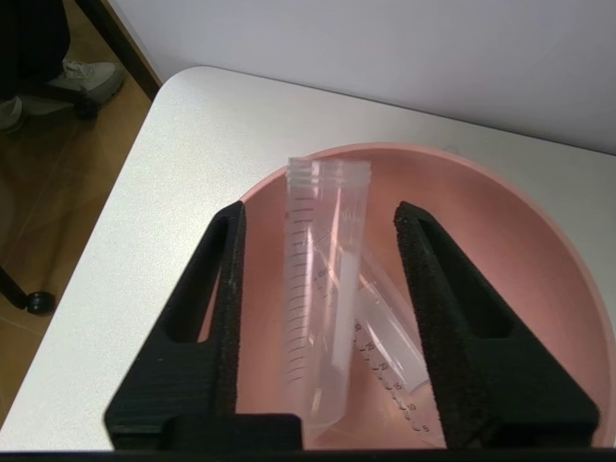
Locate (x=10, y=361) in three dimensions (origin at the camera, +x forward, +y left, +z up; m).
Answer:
(0.992, 0.742, -0.326)

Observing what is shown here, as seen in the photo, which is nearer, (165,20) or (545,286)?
(545,286)

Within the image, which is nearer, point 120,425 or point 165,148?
point 120,425

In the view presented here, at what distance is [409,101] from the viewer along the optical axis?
0.246 meters

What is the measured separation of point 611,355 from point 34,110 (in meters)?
1.422

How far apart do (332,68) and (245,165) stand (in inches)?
2.97

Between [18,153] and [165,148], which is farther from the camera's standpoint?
[18,153]

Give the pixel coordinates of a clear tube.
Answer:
(319, 289)

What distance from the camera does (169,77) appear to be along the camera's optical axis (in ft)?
0.956

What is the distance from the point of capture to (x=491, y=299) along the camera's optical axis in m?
0.087

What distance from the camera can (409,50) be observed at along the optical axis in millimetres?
204

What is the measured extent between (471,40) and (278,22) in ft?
0.306

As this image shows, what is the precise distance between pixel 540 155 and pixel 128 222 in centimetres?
24.4

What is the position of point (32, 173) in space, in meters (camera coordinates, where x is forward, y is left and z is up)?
(1.154, 0.799, 0.167)

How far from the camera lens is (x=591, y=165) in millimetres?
234

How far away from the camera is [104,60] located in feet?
4.029

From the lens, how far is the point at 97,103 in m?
1.185

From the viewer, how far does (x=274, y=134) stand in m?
0.254
